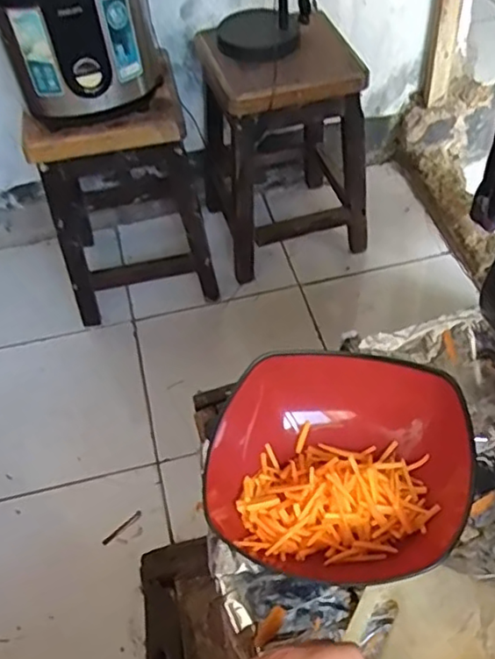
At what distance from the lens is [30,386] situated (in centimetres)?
140.4

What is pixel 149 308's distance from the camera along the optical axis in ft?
4.90

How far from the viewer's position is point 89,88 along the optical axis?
111.8 cm

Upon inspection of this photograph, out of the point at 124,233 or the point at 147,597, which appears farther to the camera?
the point at 124,233

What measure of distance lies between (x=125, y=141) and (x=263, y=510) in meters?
0.94

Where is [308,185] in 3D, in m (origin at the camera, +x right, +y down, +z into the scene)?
(0.172, -0.389, 1.774)

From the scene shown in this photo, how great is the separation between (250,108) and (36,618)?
3.348ft

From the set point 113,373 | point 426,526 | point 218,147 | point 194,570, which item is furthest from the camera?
point 218,147

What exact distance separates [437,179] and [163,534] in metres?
1.18

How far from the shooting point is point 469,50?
177.2cm

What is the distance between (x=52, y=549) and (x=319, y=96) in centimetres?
101.5

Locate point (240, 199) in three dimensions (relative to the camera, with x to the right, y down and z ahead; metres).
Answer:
(-0.014, -0.278, 1.416)

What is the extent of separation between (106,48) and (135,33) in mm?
71

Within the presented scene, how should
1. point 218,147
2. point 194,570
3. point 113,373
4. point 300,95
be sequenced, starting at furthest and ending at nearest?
point 218,147, point 113,373, point 300,95, point 194,570

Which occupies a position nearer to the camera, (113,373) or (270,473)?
(270,473)

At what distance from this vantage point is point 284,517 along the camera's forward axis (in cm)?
42.3

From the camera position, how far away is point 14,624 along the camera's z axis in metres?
1.03

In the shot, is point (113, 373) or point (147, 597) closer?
point (147, 597)

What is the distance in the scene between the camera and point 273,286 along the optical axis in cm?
152.2

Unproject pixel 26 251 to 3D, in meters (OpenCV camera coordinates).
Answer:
(-0.598, -0.202, 1.757)

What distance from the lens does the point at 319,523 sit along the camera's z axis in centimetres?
41.9

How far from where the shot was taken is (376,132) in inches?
69.81

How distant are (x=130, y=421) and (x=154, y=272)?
1.160ft
